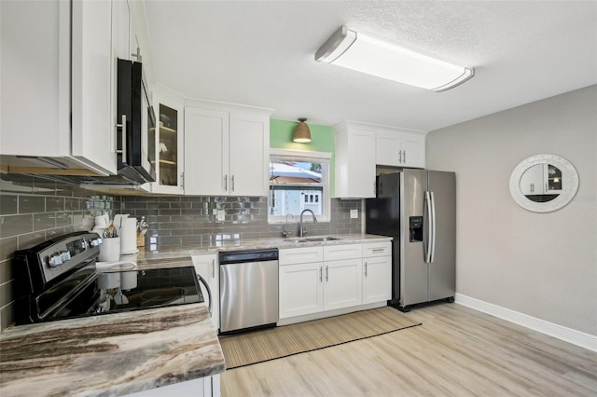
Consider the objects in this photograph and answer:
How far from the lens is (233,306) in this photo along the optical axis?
274cm

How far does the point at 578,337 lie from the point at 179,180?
402 cm

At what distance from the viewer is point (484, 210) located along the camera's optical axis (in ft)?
11.2

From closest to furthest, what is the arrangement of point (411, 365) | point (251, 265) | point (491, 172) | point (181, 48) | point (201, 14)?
point (201, 14), point (181, 48), point (411, 365), point (251, 265), point (491, 172)

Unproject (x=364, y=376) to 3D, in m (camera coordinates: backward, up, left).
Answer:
(-2.14, -1.36, -0.50)

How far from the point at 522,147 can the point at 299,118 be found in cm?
250

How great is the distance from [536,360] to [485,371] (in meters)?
0.55

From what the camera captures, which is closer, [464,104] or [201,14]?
[201,14]

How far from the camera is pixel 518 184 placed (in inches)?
120

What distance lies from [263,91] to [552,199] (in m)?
3.03

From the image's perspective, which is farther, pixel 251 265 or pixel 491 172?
pixel 491 172

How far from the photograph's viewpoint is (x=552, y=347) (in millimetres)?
2559

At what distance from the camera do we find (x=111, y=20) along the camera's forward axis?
2.90 ft

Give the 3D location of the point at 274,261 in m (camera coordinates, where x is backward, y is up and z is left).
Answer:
(-2.90, -0.65, 0.25)

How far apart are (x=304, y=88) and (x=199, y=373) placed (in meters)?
2.36

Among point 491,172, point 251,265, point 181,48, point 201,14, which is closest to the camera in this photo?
point 201,14

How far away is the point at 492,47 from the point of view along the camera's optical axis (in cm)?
189

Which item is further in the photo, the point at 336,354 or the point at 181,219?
the point at 181,219

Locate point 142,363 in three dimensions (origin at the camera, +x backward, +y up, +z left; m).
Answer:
(-0.73, -0.43, 0.41)

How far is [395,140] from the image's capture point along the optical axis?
396 cm

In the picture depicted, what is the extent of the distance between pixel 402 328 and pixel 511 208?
181cm

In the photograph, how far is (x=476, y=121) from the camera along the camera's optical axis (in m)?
3.50

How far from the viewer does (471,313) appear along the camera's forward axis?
131 inches
